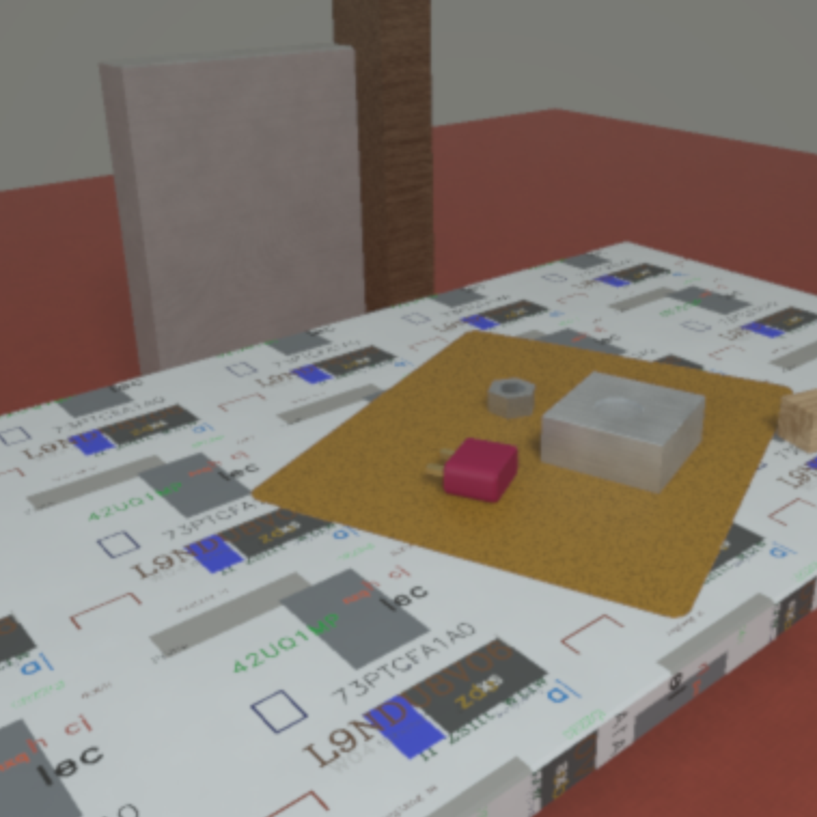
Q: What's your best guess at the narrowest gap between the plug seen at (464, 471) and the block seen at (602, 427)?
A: 0.9 in
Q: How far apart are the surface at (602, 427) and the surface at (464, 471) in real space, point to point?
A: 3.8 in
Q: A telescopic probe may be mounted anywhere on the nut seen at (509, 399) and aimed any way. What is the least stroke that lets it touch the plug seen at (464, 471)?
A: 2.9 in
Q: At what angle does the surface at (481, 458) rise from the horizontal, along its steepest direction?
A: 1 degree
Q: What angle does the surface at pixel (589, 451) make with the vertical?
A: 0 degrees
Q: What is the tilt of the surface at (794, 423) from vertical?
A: 0 degrees
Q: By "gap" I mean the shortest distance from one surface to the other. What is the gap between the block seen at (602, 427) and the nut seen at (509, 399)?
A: 1.5 in
